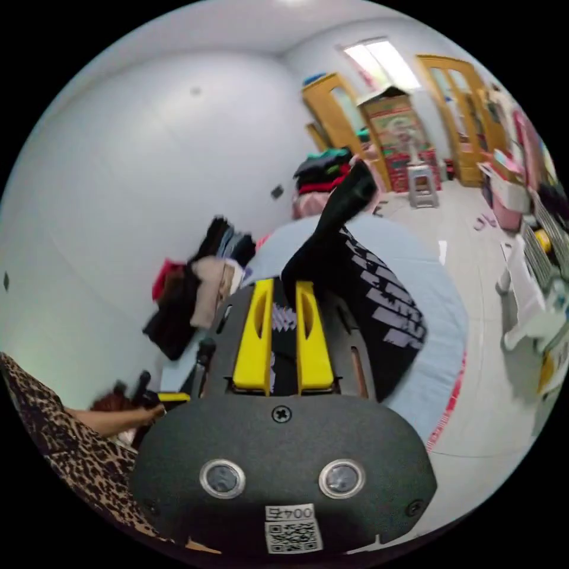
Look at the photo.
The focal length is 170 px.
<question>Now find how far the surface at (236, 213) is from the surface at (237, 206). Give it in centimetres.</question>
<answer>Roughly 6.7 cm.</answer>
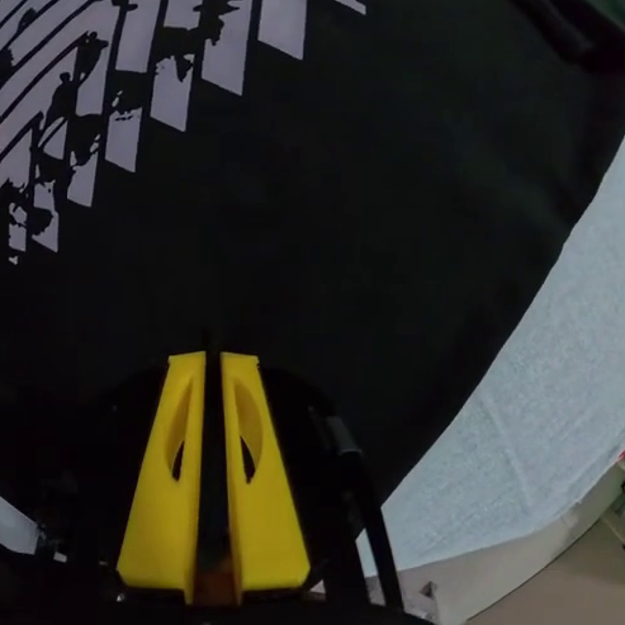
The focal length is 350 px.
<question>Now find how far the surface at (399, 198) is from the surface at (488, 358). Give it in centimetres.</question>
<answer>Roughly 10.5 cm.</answer>
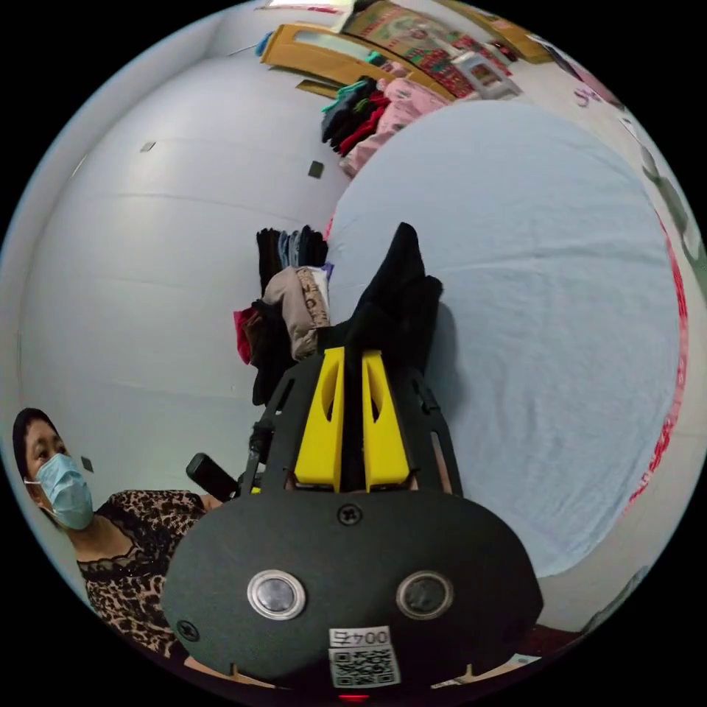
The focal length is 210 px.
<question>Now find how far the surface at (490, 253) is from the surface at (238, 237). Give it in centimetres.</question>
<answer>Roughly 132.2 cm.</answer>
